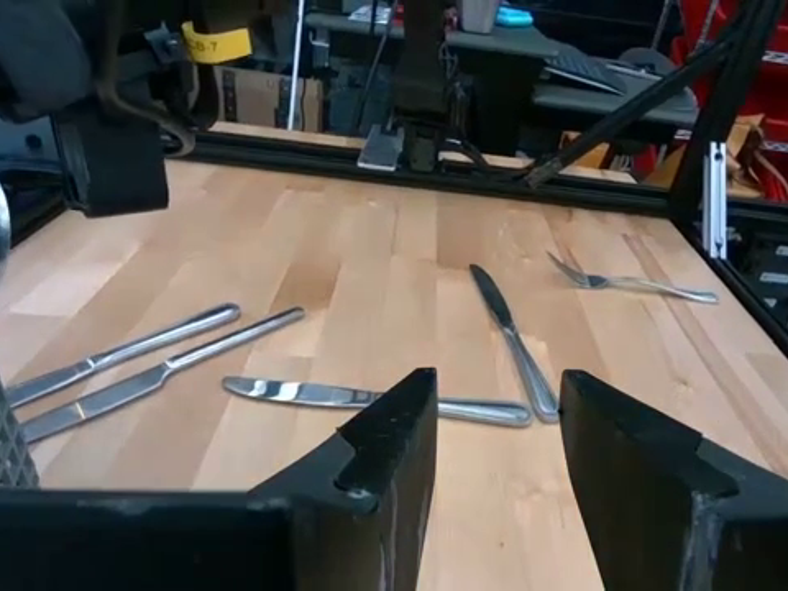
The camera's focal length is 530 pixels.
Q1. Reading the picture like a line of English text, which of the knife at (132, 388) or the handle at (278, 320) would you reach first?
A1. the knife

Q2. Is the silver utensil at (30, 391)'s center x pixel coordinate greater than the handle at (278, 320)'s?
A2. no

